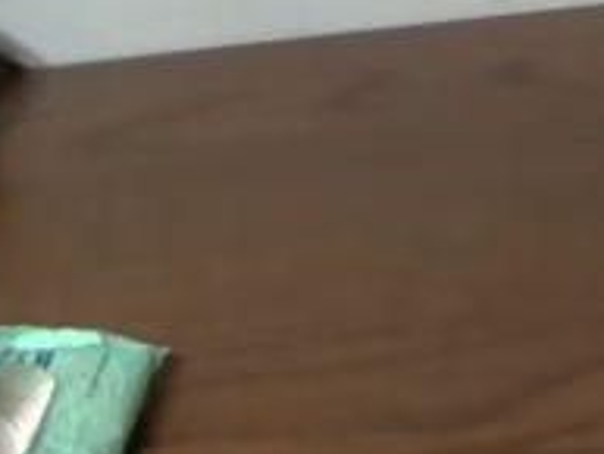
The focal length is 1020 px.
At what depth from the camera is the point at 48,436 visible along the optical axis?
309 mm

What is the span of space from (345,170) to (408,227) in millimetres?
57

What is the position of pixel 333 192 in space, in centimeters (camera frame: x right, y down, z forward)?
(1.5, -1.6, 46.2)

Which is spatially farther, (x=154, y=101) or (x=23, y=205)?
(x=154, y=101)

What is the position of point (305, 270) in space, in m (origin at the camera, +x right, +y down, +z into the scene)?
(0.002, 0.017, 0.416)

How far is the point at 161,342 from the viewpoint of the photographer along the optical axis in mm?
390

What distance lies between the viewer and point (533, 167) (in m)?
0.456

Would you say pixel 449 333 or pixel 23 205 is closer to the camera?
pixel 449 333

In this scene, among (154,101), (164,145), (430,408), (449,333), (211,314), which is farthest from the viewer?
(154,101)

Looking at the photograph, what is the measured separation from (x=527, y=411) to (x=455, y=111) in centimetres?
21.3

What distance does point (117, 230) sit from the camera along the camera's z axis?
0.461 m

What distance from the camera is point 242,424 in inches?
13.64

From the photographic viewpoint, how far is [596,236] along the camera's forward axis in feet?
1.334

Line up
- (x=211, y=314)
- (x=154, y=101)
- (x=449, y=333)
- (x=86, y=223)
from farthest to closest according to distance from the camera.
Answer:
1. (x=154, y=101)
2. (x=86, y=223)
3. (x=211, y=314)
4. (x=449, y=333)

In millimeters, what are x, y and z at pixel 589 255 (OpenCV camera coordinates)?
(114, 11, 397)

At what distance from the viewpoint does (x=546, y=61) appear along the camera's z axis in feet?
1.781

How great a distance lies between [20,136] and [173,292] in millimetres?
185

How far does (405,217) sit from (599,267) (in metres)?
0.087

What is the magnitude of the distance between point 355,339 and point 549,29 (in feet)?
0.927

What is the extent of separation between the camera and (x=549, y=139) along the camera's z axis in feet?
1.561

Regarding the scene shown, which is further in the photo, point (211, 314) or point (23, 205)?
point (23, 205)

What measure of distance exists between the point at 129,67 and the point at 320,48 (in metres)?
0.114

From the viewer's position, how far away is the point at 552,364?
0.349 m
